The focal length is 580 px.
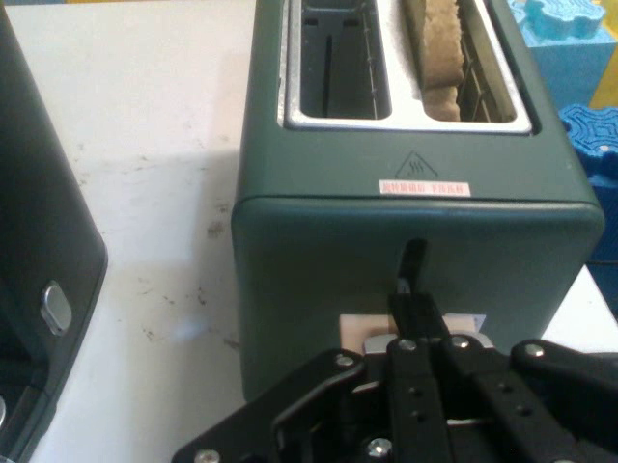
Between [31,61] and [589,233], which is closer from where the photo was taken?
[589,233]

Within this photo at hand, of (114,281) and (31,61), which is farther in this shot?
(31,61)

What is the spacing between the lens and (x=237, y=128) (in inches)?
17.90

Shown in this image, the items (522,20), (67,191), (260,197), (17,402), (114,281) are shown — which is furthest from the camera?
(522,20)

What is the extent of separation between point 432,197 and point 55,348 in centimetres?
20.6

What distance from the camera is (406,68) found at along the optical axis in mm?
243

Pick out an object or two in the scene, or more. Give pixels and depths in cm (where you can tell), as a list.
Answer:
- bread (439, 58): 22.2 cm
- toaster (415, 242): 19.6 cm
- knob (381, 342)

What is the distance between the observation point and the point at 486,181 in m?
0.198

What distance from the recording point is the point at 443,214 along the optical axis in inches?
7.51

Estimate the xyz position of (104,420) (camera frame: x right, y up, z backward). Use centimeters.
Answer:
(-10.3, -9.5, -29.5)

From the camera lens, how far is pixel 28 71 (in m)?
0.267

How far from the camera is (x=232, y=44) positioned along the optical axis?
53.4 centimetres

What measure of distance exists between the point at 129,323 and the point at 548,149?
23.8 centimetres

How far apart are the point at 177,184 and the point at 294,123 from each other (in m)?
0.215

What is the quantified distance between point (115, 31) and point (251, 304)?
1.349ft

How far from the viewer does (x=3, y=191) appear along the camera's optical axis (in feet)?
0.799

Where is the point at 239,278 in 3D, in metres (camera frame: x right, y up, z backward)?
(-0.026, -0.017, -0.214)

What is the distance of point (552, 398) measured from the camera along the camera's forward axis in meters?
0.136
